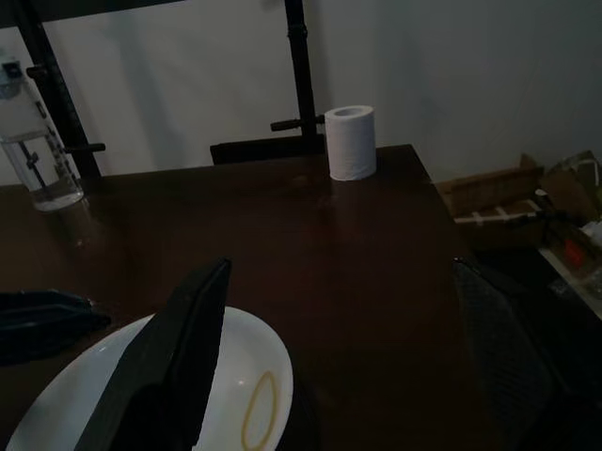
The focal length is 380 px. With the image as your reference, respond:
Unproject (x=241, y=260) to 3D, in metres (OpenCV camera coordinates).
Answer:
(-0.061, 0.040, 0.392)

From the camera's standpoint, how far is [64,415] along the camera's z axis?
0.703 ft

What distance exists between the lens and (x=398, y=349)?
264 mm

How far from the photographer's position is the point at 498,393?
0.081 m

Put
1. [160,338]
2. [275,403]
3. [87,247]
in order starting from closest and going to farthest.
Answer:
1. [160,338]
2. [275,403]
3. [87,247]

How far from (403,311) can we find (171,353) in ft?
0.835

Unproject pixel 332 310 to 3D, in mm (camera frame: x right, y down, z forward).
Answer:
(25, 71, 308)

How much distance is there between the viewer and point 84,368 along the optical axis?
0.232m

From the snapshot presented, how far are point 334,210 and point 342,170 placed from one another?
0.093m

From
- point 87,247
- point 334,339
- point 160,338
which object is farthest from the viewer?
point 87,247

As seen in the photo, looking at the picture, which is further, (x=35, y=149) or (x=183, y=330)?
(x=35, y=149)

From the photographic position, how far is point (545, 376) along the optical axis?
0.211ft

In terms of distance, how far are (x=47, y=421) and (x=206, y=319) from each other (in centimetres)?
19.2

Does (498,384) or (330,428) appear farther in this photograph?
(330,428)

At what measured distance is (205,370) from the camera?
8.2 centimetres

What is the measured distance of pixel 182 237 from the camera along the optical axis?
455 mm

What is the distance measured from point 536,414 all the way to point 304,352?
0.711ft

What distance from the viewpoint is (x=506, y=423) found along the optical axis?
0.077 m

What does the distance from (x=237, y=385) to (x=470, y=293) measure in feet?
0.593

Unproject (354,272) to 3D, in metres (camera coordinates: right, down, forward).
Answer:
(0.049, 0.046, 0.349)

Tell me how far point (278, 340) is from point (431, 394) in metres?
0.097

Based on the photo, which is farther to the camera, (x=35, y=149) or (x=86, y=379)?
(x=35, y=149)

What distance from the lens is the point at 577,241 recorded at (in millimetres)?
1243
